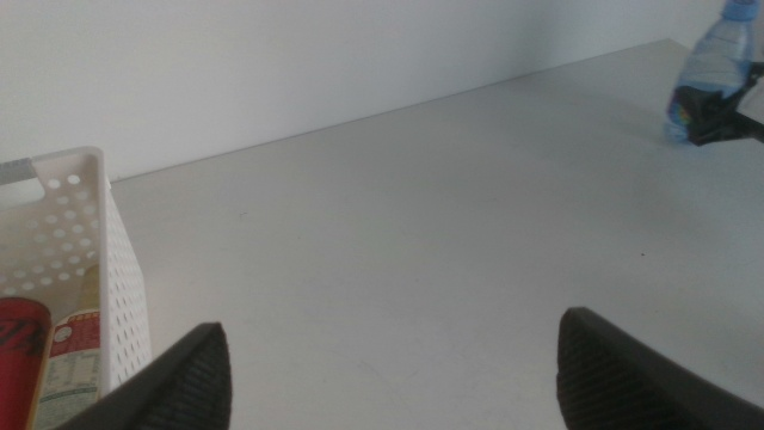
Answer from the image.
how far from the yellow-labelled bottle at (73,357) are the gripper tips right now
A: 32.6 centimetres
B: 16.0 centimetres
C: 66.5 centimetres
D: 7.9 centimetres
A
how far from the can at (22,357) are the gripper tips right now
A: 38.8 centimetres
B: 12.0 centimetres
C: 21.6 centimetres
A
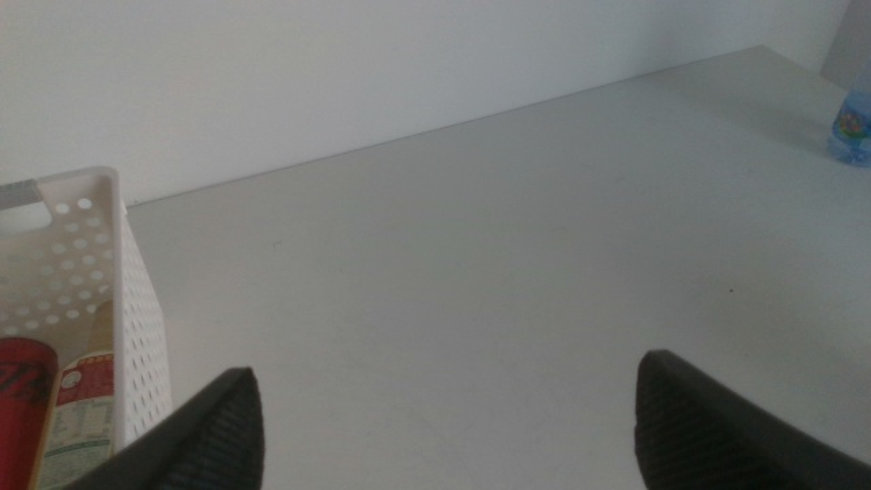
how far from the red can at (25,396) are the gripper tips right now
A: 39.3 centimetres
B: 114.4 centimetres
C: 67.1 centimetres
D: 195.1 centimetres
A
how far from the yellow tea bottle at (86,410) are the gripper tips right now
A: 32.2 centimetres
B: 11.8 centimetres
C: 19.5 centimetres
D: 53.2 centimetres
A
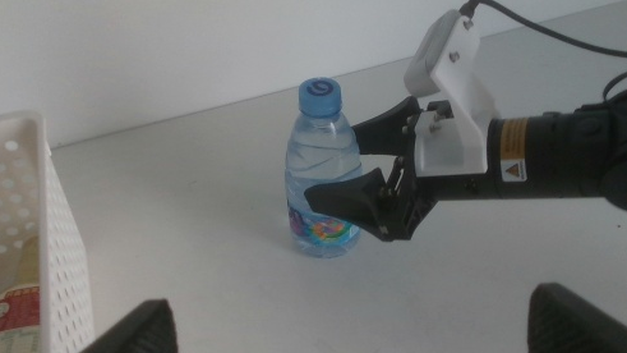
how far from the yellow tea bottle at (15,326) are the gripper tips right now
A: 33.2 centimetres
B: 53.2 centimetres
A
